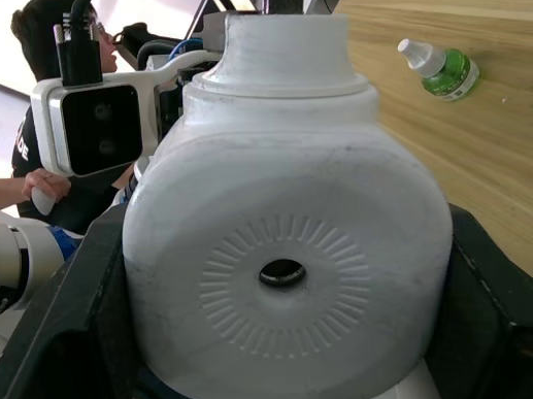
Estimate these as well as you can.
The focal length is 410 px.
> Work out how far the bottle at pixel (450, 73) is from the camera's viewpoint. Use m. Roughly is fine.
0.37 metres
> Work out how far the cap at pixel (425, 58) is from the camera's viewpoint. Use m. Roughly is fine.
0.37 metres
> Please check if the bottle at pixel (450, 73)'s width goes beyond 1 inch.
yes
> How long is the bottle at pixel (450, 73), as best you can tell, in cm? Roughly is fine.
8 centimetres
